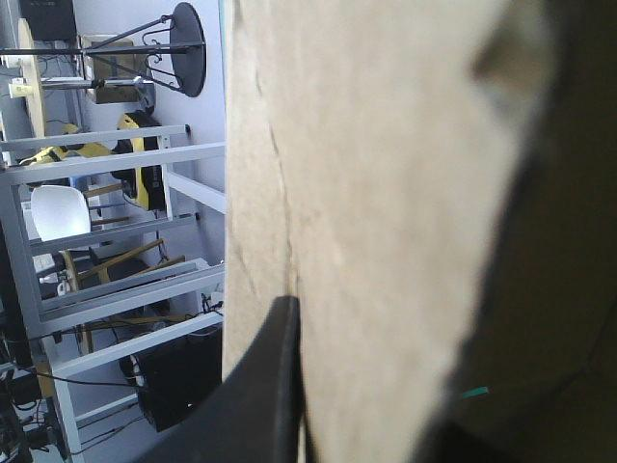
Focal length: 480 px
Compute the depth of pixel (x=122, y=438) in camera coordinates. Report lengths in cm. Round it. 272 cm
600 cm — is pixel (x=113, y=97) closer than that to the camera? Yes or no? yes
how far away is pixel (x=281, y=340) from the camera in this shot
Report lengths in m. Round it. 0.09 m
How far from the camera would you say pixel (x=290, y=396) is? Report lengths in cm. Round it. 8 cm
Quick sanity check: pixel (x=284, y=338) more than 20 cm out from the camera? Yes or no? no
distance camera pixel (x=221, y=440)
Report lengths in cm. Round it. 6 cm
